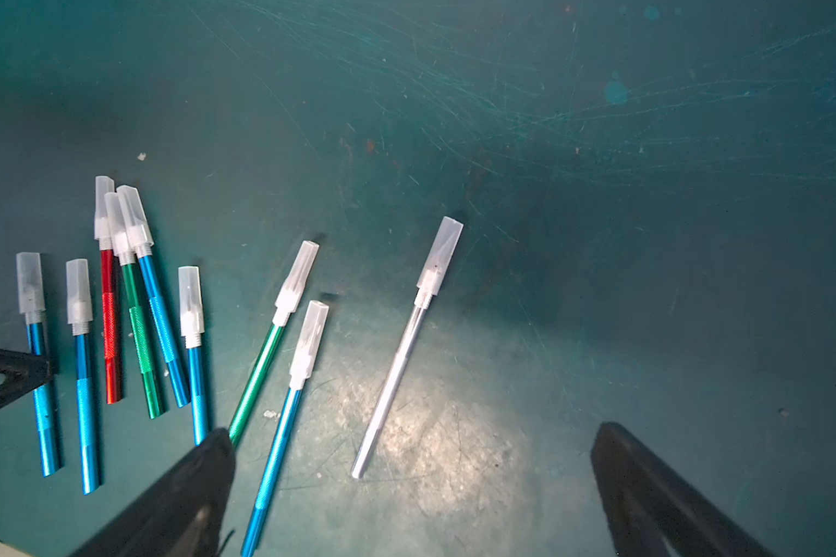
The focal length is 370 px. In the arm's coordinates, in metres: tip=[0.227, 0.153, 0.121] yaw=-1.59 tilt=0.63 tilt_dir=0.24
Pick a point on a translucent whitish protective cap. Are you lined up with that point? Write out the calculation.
Translucent whitish protective cap: at (80, 292)
Going straight down, the gripper lands at: (445, 372)
Error right in the picture ~ -0.246 m
Error up in the picture ~ 0.041 m
Picture right, in the arm's axes = (cos(yaw), sin(yaw)) = (cos(-1.59), sin(-1.59)) = (-0.019, -1.000)
Picture up, in the arm's axes = (-sin(yaw), cos(yaw)) = (1.000, -0.019)
Move = error right * picture right + error up * picture up = -0.246 * (-0.019, -1.000) + 0.041 * (1.000, -0.019) = (0.046, 0.245) m
Target = tip + move = (0.227, 0.153) + (0.046, 0.245) = (0.273, 0.398) m
Length of the move = sqrt(0.046**2 + 0.245**2) = 0.249 m
Lined up (within 0.02 m)? 0.249 >= 0.02, so no
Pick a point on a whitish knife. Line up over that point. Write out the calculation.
Whitish knife: at (395, 373)
Going straight down, the gripper lands at: (445, 372)
Error right in the picture ~ -0.028 m
Error up in the picture ~ -0.002 m
Picture right, in the arm's axes = (cos(yaw), sin(yaw)) = (cos(-1.59), sin(-1.59)) = (-0.019, -1.000)
Picture up, in the arm's axes = (-sin(yaw), cos(yaw)) = (1.000, -0.019)
Move = error right * picture right + error up * picture up = -0.028 * (-0.019, -1.000) + (-0.002) * (1.000, -0.019) = (-0.001, 0.028) m
Target = tip + move = (0.227, 0.153) + (-0.001, 0.028) = (0.226, 0.181) m
Length of the move = sqrt((-0.001)**2 + 0.028**2) = 0.028 m
Already lined up (within 0.02 m)? 0.028 >= 0.02, so no
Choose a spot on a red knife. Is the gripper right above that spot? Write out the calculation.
Red knife: at (110, 335)
Going straight down, the gripper lands at: (445, 372)
Error right in the picture ~ -0.220 m
Error up in the picture ~ 0.015 m
Picture right, in the arm's axes = (cos(yaw), sin(yaw)) = (cos(-1.59), sin(-1.59)) = (-0.019, -1.000)
Picture up, in the arm's axes = (-sin(yaw), cos(yaw)) = (1.000, -0.019)
Move = error right * picture right + error up * picture up = -0.220 * (-0.019, -1.000) + 0.015 * (1.000, -0.019) = (0.019, 0.220) m
Target = tip + move = (0.227, 0.153) + (0.019, 0.220) = (0.246, 0.373) m
Length of the move = sqrt(0.019**2 + 0.220**2) = 0.221 m
Lined up (within 0.02 m)? 0.221 >= 0.02, so no
